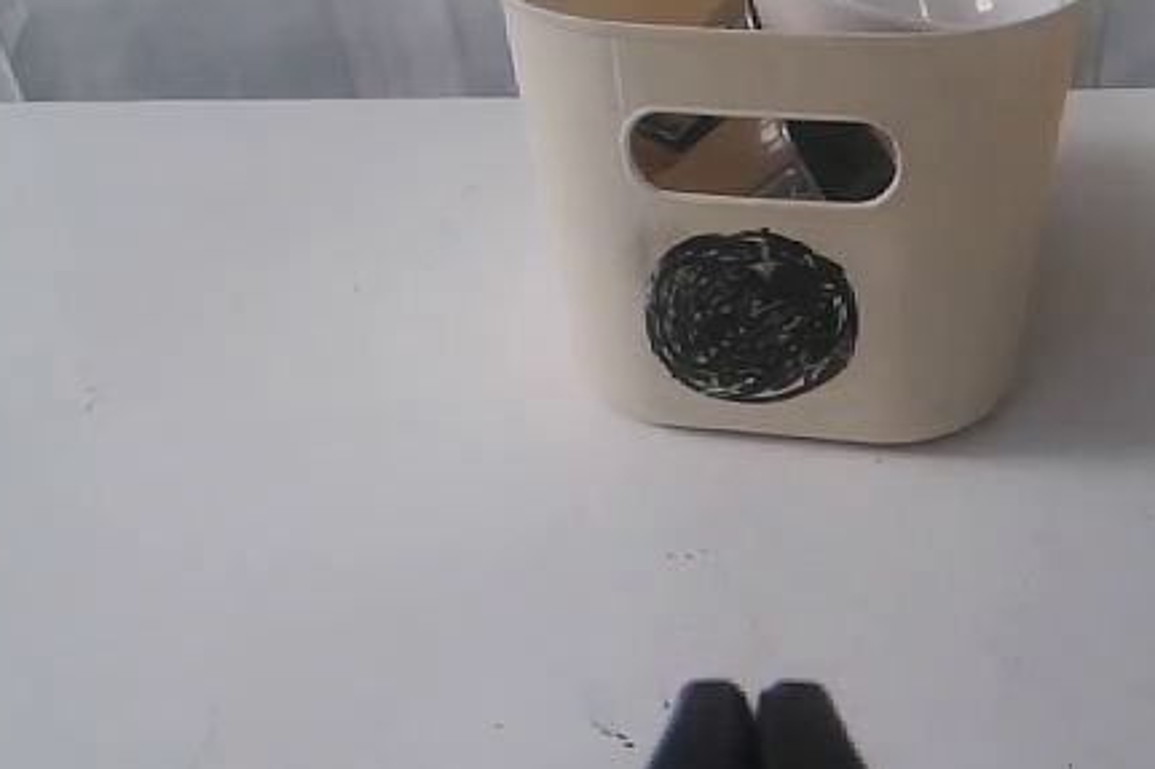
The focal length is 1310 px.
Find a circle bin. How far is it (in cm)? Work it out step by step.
Position in the image: (866, 322)
Edge pixels: (531, 142), (1054, 142)
Apparent span = 1054 - 531 = 523 px
Actual span ≈ 15.4 cm
Distance from the camera = focal length × actual span / apparent span = 1310 × 15.4 / 523 = 38.6 cm
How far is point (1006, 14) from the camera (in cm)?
46.2
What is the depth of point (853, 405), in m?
0.424
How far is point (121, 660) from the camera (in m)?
0.364
